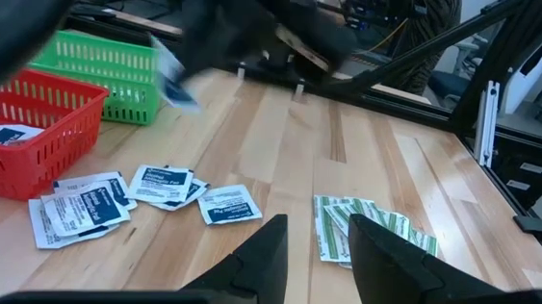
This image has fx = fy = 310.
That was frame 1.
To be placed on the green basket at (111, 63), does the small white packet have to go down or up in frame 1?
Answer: up
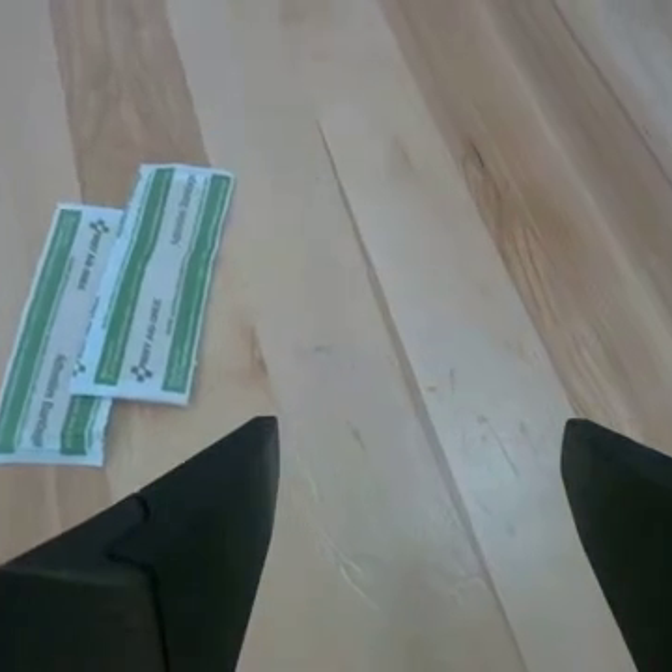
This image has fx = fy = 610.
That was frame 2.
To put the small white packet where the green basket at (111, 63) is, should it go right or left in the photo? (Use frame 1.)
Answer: left
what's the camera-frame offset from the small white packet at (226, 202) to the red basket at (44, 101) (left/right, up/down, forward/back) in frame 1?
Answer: left by 0.171 m / up by 0.093 m / forward by 0.006 m
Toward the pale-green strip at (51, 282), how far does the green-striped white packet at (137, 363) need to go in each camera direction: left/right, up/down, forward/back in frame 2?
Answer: left by 0.032 m / up by 0.026 m / forward by 0.010 m
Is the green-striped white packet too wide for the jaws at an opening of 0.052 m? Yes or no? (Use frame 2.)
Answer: no
